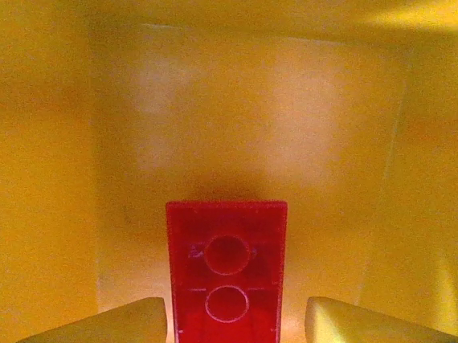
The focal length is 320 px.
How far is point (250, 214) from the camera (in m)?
0.090
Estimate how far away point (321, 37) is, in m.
0.094
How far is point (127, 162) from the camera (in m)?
0.104
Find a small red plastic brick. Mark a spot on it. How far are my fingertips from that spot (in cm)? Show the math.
Where the fingertips would meet: pixel (235, 312), depth ≈ 9.3 cm
Small red plastic brick: pixel (227, 242), depth ≈ 9.2 cm
Ahead = object depth − fingertip depth = 9.2 − 9.3 = -0.1 cm
Right of the fingertips ≈ -0.2 cm
Down from the fingertips ≈ -2.1 cm
Straight-line distance = √(ahead² + right² + down²) = √((-0.1)² + (-0.2)² + (-2.1)²) = 2.1 cm
